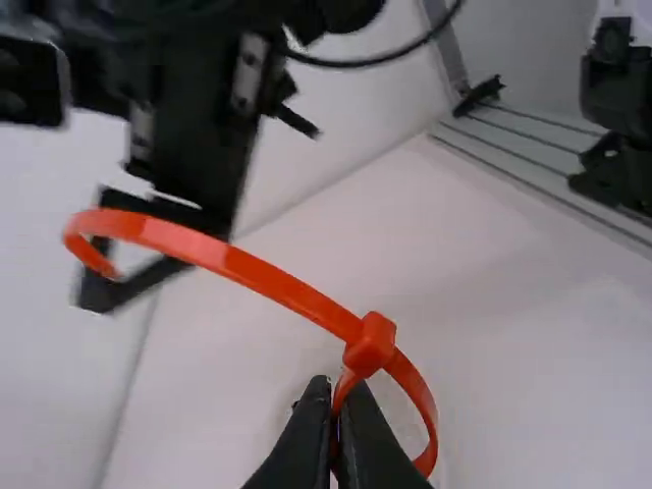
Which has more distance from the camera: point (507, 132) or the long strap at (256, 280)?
Point (507, 132).
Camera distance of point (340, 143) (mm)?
About 842 millimeters.
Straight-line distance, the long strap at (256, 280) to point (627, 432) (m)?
About 0.34 meters.
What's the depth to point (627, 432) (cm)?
About 29 centimeters.
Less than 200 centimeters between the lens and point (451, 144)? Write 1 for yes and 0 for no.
1
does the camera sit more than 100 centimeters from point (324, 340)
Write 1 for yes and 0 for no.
0
